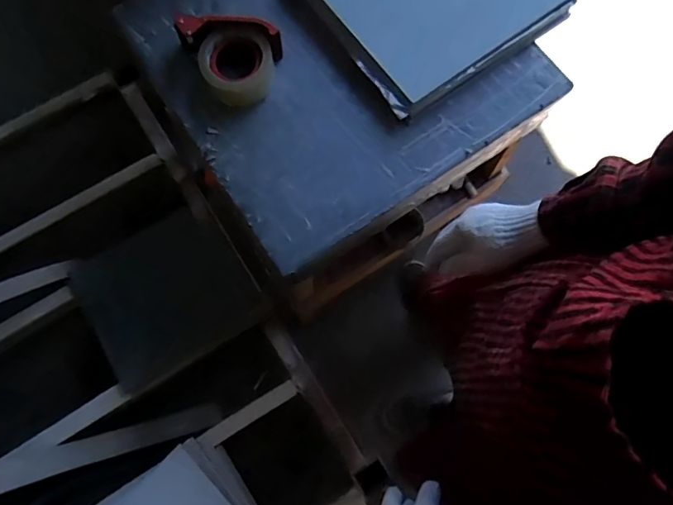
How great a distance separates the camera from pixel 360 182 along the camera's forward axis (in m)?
0.654

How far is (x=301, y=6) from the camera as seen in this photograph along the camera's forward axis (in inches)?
28.82

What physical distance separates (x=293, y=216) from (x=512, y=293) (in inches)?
12.25

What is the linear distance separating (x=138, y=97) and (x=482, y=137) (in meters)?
0.861

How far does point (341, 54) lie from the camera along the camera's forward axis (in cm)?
68.0

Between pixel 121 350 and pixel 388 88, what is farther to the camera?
pixel 121 350

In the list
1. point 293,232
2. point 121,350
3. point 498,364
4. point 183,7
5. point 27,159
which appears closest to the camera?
point 498,364

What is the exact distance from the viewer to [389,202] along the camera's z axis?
0.643 meters

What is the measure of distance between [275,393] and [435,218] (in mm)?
509

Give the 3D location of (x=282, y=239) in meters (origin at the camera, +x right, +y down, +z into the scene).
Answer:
(-0.073, -0.018, 0.635)

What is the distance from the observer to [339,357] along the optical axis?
125.0cm

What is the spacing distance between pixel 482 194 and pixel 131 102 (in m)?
0.863

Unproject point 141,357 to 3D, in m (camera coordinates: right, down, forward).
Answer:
(-0.431, 0.232, 1.042)

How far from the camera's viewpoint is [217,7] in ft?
2.387

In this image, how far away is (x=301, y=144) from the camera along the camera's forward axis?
2.207 ft

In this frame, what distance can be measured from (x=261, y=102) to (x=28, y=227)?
2.514 feet

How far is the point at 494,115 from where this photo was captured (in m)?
0.682

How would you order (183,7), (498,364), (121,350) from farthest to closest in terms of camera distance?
1. (121,350)
2. (183,7)
3. (498,364)

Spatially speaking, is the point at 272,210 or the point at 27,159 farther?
the point at 27,159

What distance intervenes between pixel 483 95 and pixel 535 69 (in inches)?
3.58

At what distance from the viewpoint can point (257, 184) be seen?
2.148 feet

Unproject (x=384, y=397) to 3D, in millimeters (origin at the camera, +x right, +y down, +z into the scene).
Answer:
(122, 372, 1217)

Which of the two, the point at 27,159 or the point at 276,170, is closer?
the point at 276,170
